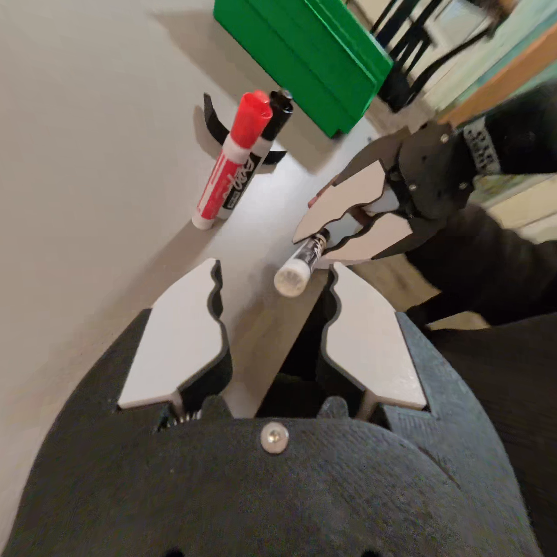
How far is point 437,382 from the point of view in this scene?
65 mm

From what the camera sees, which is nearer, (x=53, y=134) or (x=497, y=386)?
(x=53, y=134)

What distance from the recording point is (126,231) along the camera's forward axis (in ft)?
0.591

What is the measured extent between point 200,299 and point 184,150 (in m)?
0.212

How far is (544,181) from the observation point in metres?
2.613

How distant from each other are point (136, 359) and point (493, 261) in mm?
373

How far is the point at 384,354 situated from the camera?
73 mm

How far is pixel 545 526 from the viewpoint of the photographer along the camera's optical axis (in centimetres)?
14.8

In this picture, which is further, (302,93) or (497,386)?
(302,93)

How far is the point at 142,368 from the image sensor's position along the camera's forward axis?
0.225 ft

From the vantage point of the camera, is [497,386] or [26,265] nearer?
[26,265]

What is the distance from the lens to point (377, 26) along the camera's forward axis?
2.274m

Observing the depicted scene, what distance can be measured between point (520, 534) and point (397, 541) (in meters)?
0.024

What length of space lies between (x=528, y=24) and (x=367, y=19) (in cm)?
253.6

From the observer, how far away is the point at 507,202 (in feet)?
9.326

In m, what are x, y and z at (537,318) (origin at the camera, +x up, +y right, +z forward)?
(-0.043, 0.275, 0.249)

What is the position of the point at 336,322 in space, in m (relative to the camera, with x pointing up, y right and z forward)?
(-0.016, 0.021, 0.085)

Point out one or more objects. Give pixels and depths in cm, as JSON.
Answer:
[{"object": "black strap", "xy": [214, 120], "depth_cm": 25.7}, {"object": "red marker", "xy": [232, 162], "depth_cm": 15.3}, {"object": "green box", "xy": [301, 60], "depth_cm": 36.0}, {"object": "white table", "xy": [90, 150], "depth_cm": 19.0}]
